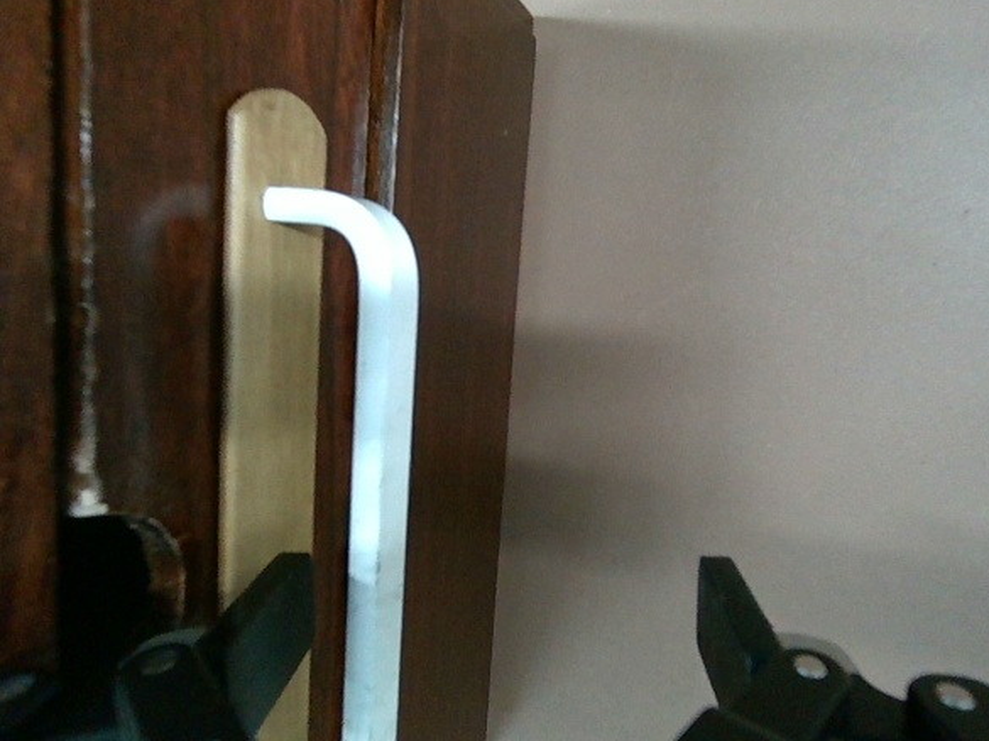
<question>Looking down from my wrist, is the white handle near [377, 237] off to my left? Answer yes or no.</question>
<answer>Yes</answer>
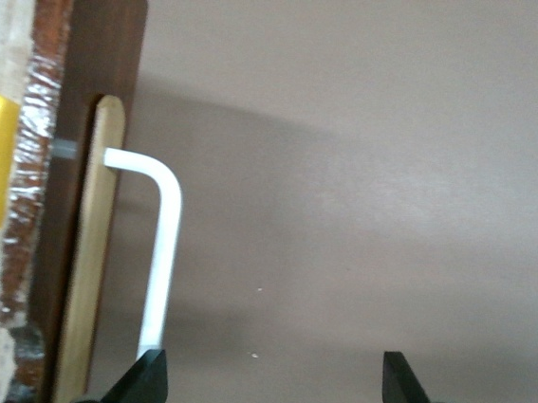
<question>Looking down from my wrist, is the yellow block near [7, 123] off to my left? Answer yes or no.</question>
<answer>Yes</answer>
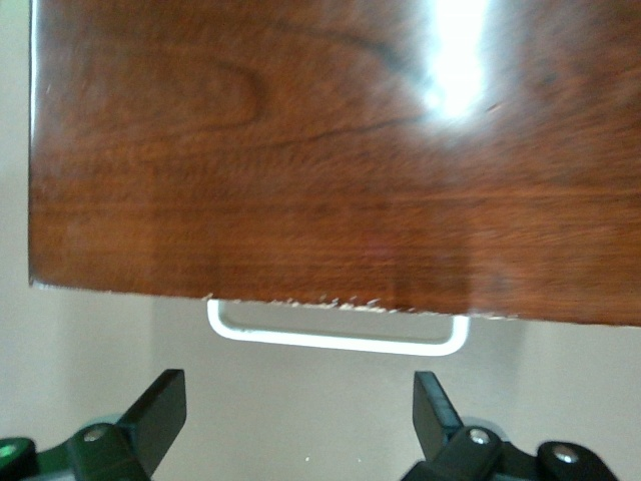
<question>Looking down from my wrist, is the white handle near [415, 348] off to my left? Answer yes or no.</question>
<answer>No</answer>
